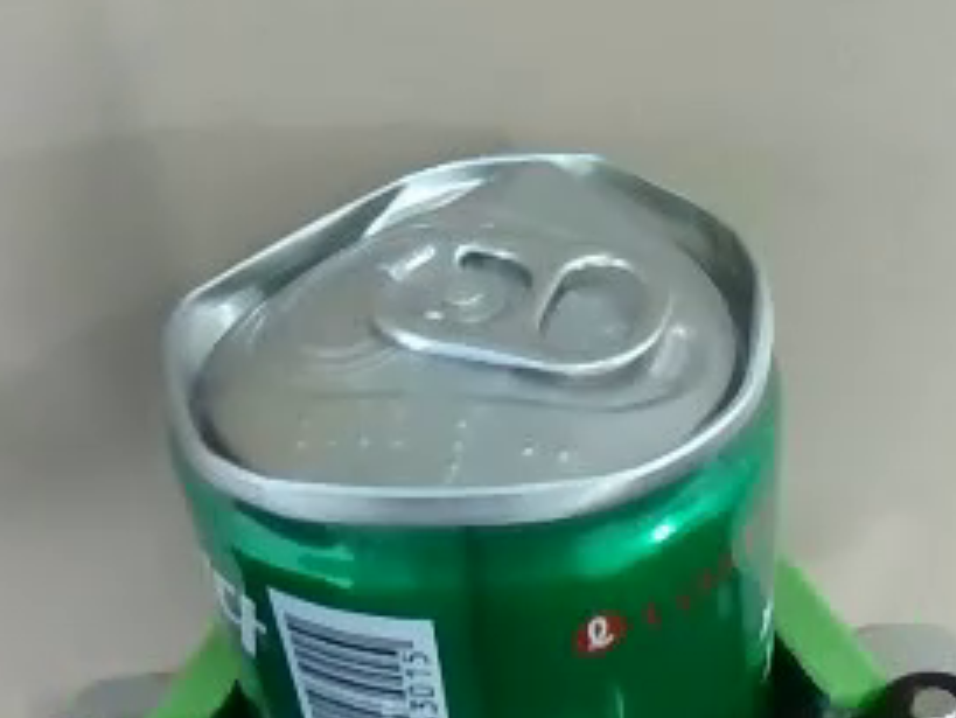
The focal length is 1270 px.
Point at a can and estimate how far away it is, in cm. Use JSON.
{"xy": [474, 415], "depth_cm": 9.3}
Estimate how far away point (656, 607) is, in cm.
9.3
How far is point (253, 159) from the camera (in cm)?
12.6
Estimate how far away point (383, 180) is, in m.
0.128
